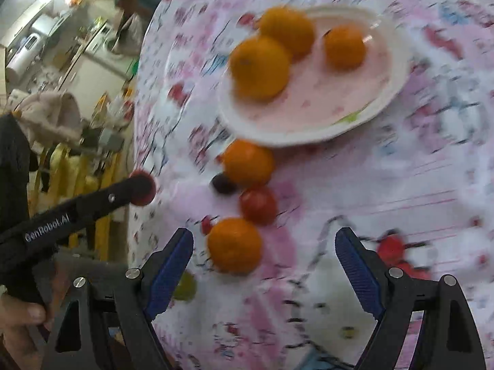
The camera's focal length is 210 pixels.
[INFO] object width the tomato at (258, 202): 2.8 centimetres
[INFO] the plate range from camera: 16.6 centimetres
